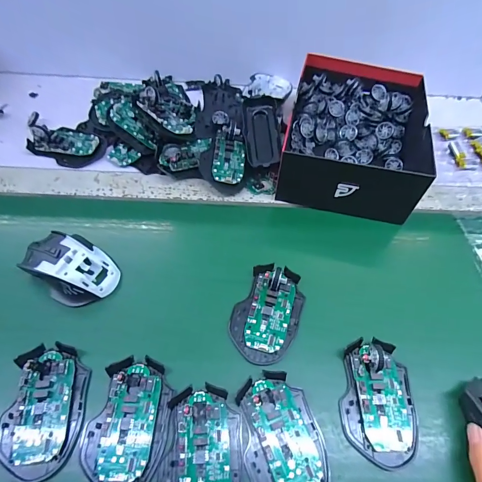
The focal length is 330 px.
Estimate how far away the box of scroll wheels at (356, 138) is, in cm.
49.5
